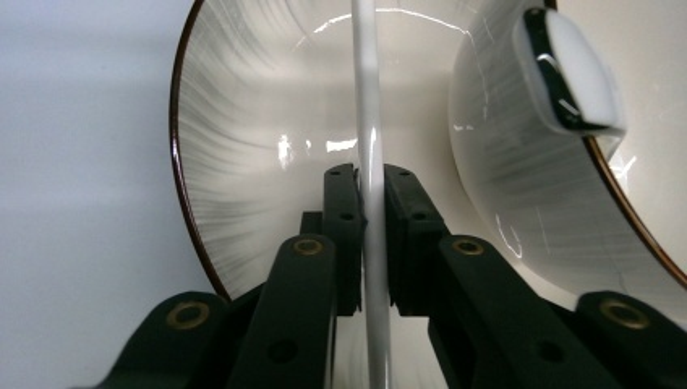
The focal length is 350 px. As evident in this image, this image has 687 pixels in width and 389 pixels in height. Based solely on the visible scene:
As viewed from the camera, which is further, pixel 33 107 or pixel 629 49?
pixel 629 49

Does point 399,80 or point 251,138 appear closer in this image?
point 251,138

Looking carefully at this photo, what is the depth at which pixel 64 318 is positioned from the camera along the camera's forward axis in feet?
0.287

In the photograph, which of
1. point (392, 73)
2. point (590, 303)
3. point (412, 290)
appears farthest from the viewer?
point (392, 73)

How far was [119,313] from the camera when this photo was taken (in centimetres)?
9.2

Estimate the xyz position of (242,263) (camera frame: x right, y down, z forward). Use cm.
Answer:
(-2.5, 1.7, 8.5)

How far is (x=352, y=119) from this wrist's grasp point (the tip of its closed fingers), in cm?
3.7

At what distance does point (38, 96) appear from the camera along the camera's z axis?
3.89 inches

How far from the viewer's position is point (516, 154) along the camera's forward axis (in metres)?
0.076

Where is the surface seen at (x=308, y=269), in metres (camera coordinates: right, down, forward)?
(-0.006, 0.014, 0.064)

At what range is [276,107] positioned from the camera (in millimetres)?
114

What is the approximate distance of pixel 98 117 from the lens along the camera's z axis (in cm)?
10.3

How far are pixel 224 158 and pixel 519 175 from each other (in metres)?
0.074

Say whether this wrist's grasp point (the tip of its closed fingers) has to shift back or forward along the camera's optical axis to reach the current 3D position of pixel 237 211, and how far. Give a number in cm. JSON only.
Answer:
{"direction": "back", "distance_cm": 1.9}

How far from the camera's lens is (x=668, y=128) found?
0.408ft

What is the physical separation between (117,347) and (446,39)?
0.158m

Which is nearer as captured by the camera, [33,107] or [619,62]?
[33,107]

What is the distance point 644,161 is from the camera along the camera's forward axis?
0.128 m

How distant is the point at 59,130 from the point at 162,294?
0.180ft

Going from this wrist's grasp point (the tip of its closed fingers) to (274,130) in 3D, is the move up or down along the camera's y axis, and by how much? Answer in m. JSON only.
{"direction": "up", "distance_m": 0.028}

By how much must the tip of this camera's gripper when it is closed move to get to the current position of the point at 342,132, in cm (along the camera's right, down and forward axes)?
(-1.0, -2.9, 0.9)

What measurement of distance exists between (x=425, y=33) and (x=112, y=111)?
119 mm

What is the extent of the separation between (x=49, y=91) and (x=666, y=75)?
199 millimetres

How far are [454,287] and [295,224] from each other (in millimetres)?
57

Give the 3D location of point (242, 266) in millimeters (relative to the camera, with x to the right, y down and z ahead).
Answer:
(-24, 17, 84)

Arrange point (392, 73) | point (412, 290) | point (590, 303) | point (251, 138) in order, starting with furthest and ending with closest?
point (392, 73) → point (251, 138) → point (412, 290) → point (590, 303)

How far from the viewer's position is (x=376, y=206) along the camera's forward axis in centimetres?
9.3
